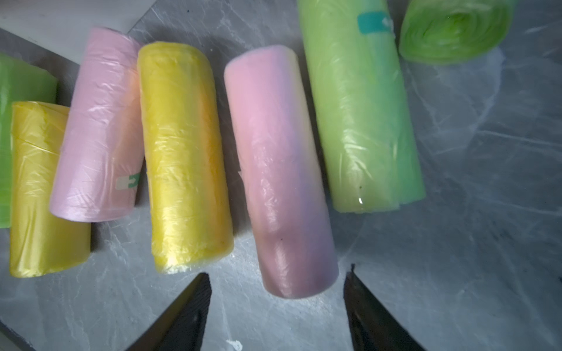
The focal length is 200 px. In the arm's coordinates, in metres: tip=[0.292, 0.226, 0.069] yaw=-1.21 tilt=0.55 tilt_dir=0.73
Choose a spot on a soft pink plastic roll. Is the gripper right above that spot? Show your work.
Soft pink plastic roll: at (287, 208)
Going straight down, the gripper lands at: (280, 275)
Gap right in the image ≈ 0.004 m
Gap up in the image ≈ 0.033 m
Image right, in the arm's axes = (cos(yaw), sin(yaw)) = (cos(-1.21), sin(-1.21)) = (0.353, -0.936)
Image up, in the arm's axes = (-sin(yaw), cos(yaw)) = (0.936, 0.353)
Move = gap right × image right + gap up × image up = 0.004 × (0.353, -0.936) + 0.033 × (0.936, 0.353) = (0.032, 0.008) m
Goal = tip + move = (0.292, 0.226) + (0.032, 0.008) = (0.324, 0.234) m
Length of the move = √(0.032² + 0.008²) = 0.033 m
Lined up (within 0.02 m)? 0.033 ≥ 0.02, so no
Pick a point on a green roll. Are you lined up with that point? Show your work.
Green roll: at (367, 142)
Going straight down, the gripper lands at: (280, 275)
Gap right in the image ≈ 0.042 m
Gap up in the image ≈ 0.064 m
Image right, in the arm's axes = (cos(yaw), sin(yaw)) = (cos(-1.21), sin(-1.21)) = (0.353, -0.936)
Image up, in the arm's axes = (-sin(yaw), cos(yaw)) = (0.936, 0.353)
Move = gap right × image right + gap up × image up = 0.042 × (0.353, -0.936) + 0.064 × (0.936, 0.353) = (0.075, -0.017) m
Goal = tip + move = (0.292, 0.226) + (0.075, -0.017) = (0.367, 0.209) m
Length of the move = √(0.075² + (-0.017)²) = 0.077 m
Lined up (within 0.02 m)? 0.077 ≥ 0.02, so no
